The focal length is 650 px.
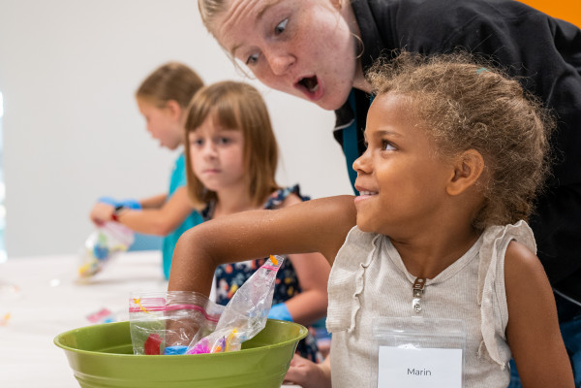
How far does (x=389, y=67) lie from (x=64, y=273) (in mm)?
1752

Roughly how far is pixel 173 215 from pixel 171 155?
189 centimetres

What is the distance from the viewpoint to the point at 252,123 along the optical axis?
69.3 inches

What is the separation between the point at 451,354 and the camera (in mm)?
797

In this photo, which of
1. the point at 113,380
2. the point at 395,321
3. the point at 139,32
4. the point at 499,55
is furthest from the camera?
the point at 139,32

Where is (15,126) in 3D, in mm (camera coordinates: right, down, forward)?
(-1718, -420, 4070)

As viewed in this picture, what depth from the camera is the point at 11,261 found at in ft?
8.66

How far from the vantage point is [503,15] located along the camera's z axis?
1.08 m

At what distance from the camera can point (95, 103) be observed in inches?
160

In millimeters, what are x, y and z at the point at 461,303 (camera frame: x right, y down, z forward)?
(219, 140, 837)

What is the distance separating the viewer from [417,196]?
0.82 m

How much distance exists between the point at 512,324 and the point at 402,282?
15 cm

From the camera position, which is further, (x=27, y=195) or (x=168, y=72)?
(x=27, y=195)

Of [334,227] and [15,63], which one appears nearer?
[334,227]

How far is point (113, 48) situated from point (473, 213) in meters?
3.54

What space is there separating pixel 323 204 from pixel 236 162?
846mm

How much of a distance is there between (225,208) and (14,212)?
2.77 m

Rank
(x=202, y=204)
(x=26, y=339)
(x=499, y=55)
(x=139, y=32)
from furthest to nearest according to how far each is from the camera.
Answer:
(x=139, y=32), (x=202, y=204), (x=26, y=339), (x=499, y=55)

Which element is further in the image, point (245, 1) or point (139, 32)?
point (139, 32)

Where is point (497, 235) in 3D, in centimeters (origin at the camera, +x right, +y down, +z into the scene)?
(27, 5, 84)

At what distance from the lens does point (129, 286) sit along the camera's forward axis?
2.13 meters

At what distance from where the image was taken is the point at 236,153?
174 cm

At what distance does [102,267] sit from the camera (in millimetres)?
2240
